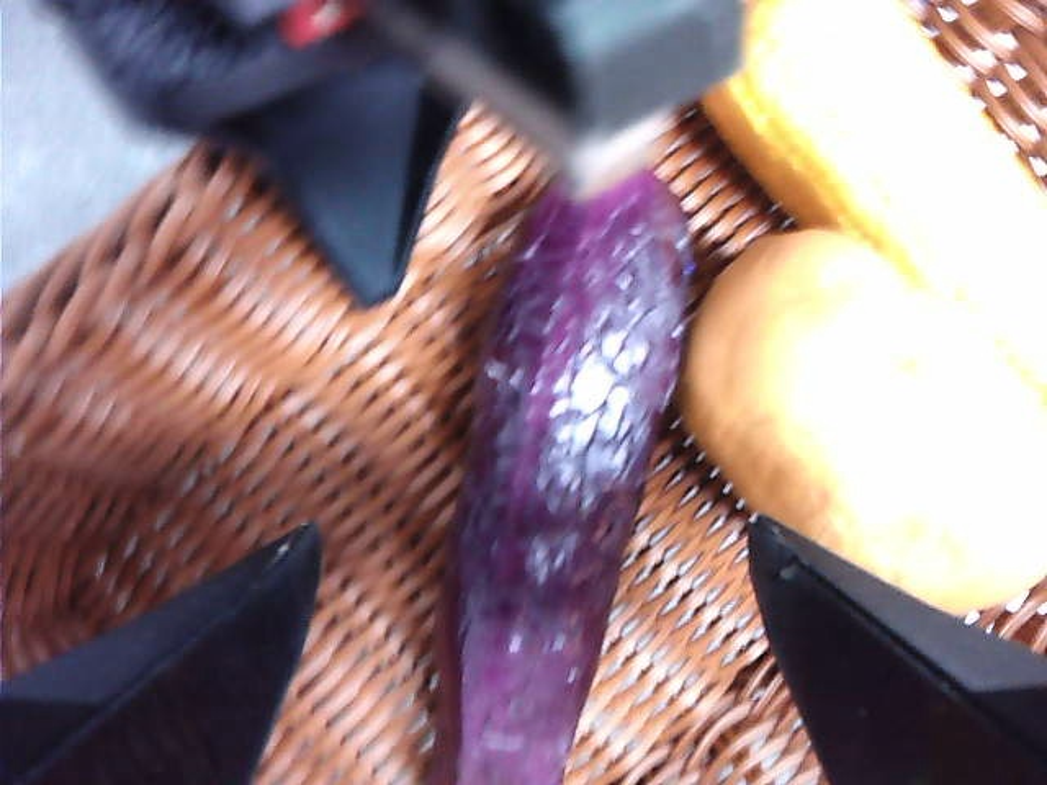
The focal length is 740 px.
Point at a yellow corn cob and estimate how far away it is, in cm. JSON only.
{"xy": [859, 130], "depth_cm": 14.9}
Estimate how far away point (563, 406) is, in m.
0.128
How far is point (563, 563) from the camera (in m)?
0.126
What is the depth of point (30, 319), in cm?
15.5
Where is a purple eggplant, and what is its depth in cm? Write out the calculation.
Location: (576, 380)
Endpoints: (468, 458), (637, 505)
Apparent size = sqrt((637 - 468)**2 + (505 - 458)**2) = 175 px
True size ~ 3.2 cm
Depth = focal length * true size / apparent size = 740 * 3.2 / 175 = 13.5 cm
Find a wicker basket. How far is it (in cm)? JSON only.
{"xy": [205, 401], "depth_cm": 16.0}
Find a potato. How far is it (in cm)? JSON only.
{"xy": [862, 416], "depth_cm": 12.9}
